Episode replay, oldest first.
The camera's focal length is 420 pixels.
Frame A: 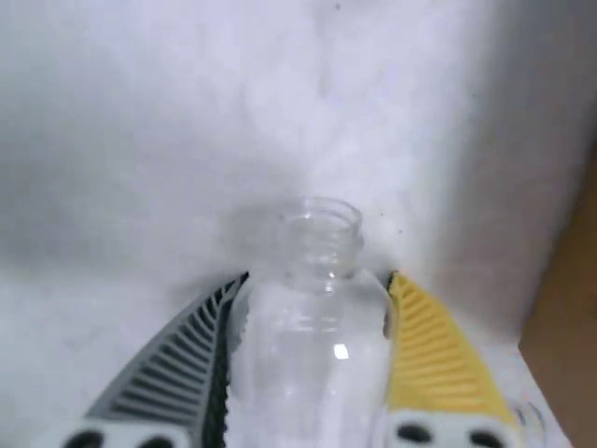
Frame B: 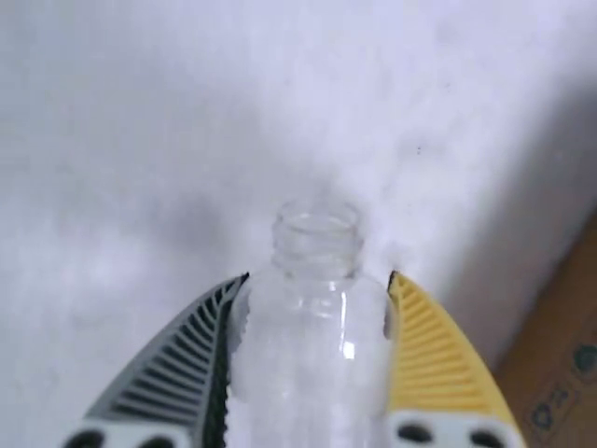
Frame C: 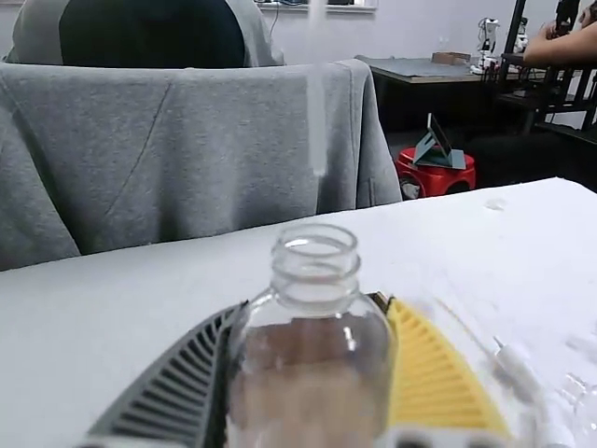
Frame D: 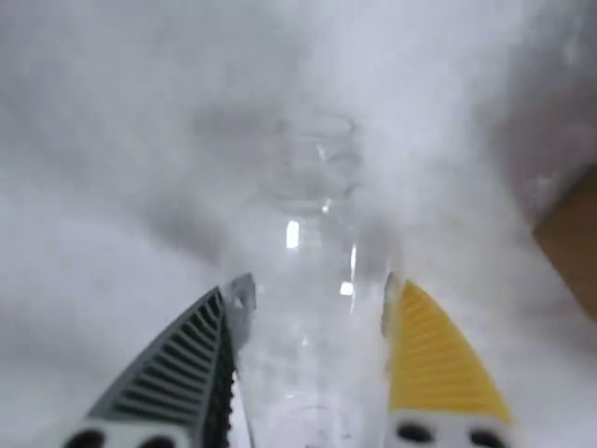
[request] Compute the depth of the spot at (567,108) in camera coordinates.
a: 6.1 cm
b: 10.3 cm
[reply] b
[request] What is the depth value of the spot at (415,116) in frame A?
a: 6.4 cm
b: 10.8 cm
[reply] b
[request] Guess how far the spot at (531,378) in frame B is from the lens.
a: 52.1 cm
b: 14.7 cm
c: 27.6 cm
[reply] b
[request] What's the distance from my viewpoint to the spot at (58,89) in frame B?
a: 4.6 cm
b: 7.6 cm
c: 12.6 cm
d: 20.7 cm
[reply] c
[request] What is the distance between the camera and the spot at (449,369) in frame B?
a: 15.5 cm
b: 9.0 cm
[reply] b
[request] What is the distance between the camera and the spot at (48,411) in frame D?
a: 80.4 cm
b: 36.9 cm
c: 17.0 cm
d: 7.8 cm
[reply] c
